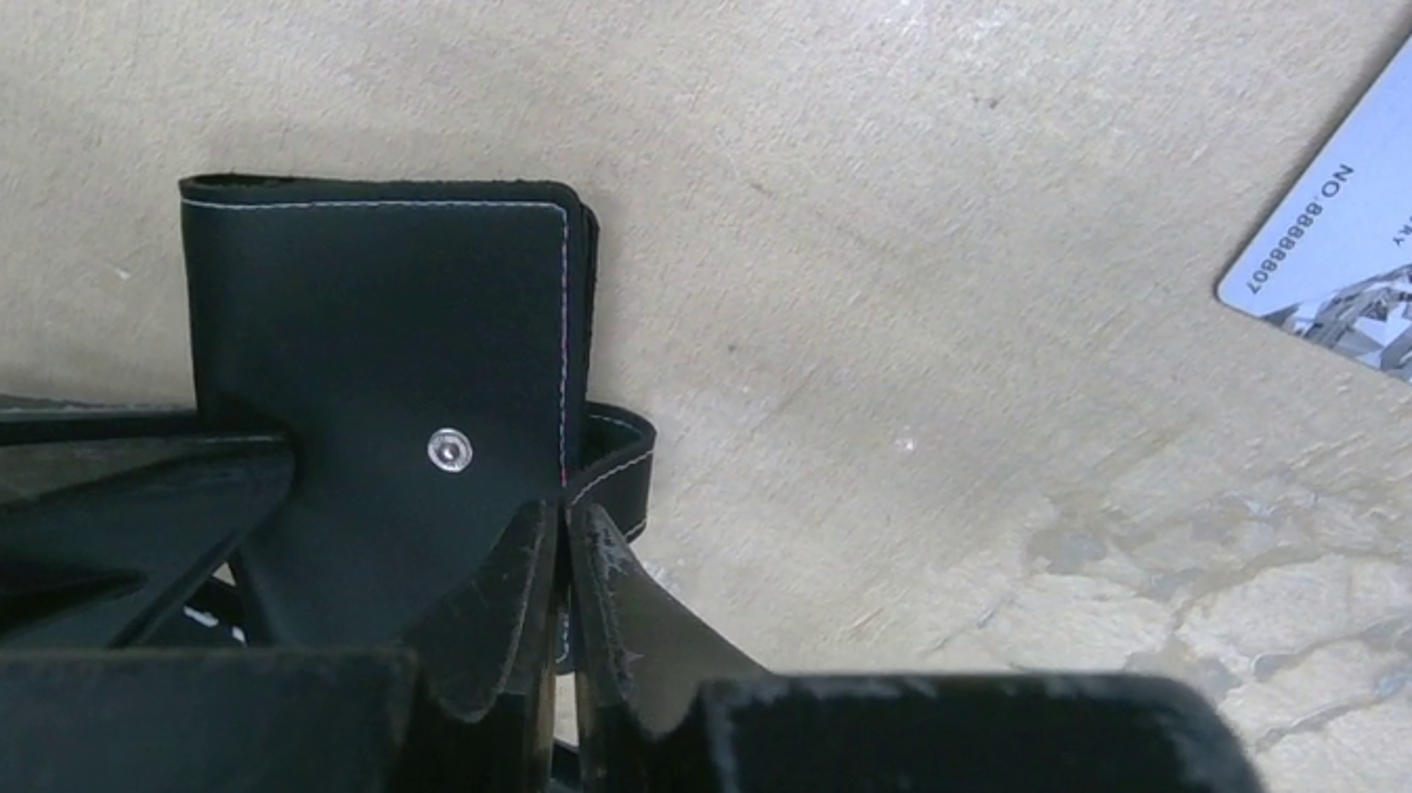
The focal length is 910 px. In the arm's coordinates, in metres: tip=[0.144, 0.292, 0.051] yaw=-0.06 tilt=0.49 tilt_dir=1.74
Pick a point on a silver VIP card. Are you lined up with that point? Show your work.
Silver VIP card: pixel (1341, 269)
Spot straight below the gripper: (585, 456)
Error right in the picture ~ 0.135 m
Error up in the picture ~ 0.038 m
Picture right, in the arm's axes = (cos(yaw), sin(yaw)) = (cos(-0.06), sin(-0.06)) = (0.998, -0.060)
Picture up, in the arm's axes = (-sin(yaw), cos(yaw)) = (0.060, 0.998)
Move = error right * picture right + error up * picture up = 0.135 * (0.998, -0.060) + 0.038 * (0.060, 0.998) = (0.137, 0.030) m
New position = tip + move = (0.144, 0.292) + (0.137, 0.030) = (0.281, 0.322) m
Length of the move = sqrt(0.137**2 + 0.030**2) = 0.140 m
Lined up (within 0.02 m)? 0.140 >= 0.02, so no
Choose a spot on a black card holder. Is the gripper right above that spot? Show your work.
Black card holder: pixel (391, 296)
Spot straight below the gripper: (585, 456)
Error right in the picture ~ -0.035 m
Error up in the picture ~ 0.031 m
Picture right, in the arm's axes = (cos(yaw), sin(yaw)) = (cos(-0.06), sin(-0.06)) = (0.998, -0.060)
Picture up, in the arm's axes = (-sin(yaw), cos(yaw)) = (0.060, 0.998)
Move = error right * picture right + error up * picture up = -0.035 * (0.998, -0.060) + 0.031 * (0.060, 0.998) = (-0.033, 0.033) m
New position = tip + move = (0.144, 0.292) + (-0.033, 0.033) = (0.111, 0.325) m
Length of the move = sqrt((-0.033)**2 + 0.033**2) = 0.047 m
Lined up (within 0.02 m)? 0.047 >= 0.02, so no
